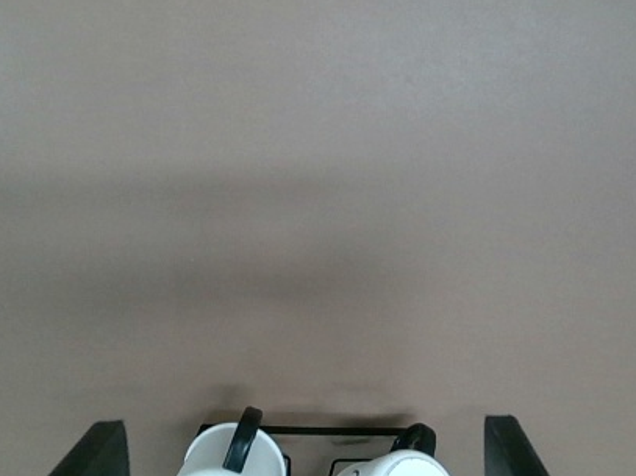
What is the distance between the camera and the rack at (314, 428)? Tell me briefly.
Looking through the camera, the rack at (314, 428) is about 24.9 in away.
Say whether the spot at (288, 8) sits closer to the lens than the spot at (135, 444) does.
Yes.
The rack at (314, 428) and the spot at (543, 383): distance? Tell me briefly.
As the crow flies, the rack at (314, 428) to the spot at (543, 383) is 9.3 in.
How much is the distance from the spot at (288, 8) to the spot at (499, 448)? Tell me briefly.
The spot at (288, 8) and the spot at (499, 448) are 19.1 in apart.
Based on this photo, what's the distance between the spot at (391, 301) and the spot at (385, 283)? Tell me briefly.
Straight-line distance, the spot at (391, 301) to the spot at (385, 283): 0.8 in.
